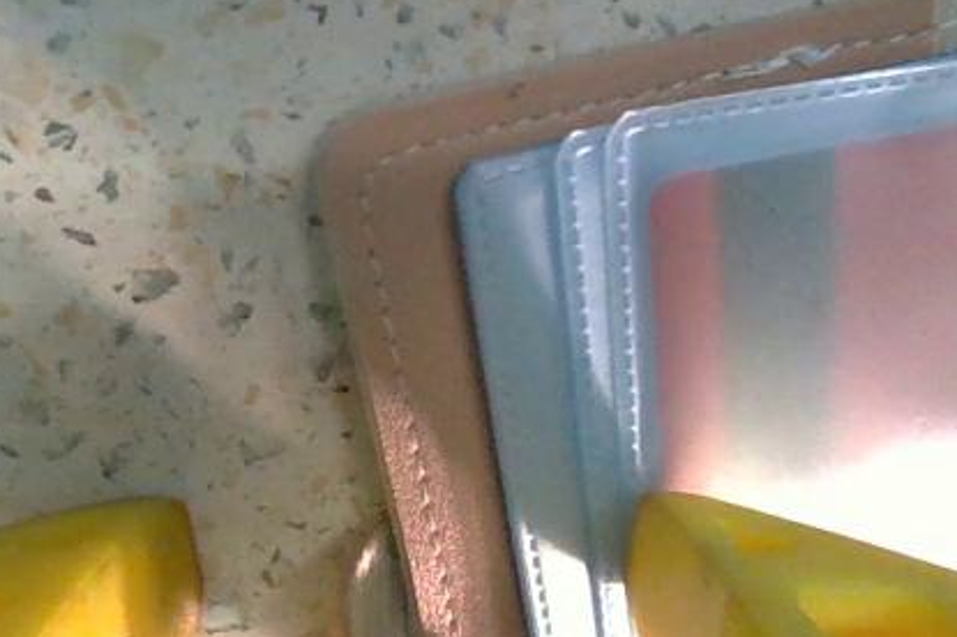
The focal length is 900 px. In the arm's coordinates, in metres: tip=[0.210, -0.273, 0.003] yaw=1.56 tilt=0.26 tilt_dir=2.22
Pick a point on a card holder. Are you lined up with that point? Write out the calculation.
Card holder: pixel (404, 324)
Going straight down, the gripper lands at: (404, 536)
Error right in the picture: about 0.000 m
Error up in the picture: about 0.025 m
Picture right, in the arm's axes = (cos(yaw), sin(yaw)) = (cos(1.56), sin(1.56)) = (0.011, 1.000)
Picture up, in the arm's axes = (-sin(yaw), cos(yaw)) = (-1.000, 0.011)
Move = error right * picture right + error up * picture up = 0.000 * (0.011, 1.000) + 0.025 * (-1.000, 0.011) = (-0.025, 0.000) m
Target = tip + move = (0.210, -0.273) + (-0.025, 0.000) = (0.185, -0.273) m
Length of the move = sqrt((-0.025)^2 + 0.000^2) = 0.025 m
Lined up (within 0.02 m)? 0.025 >= 0.02, so no
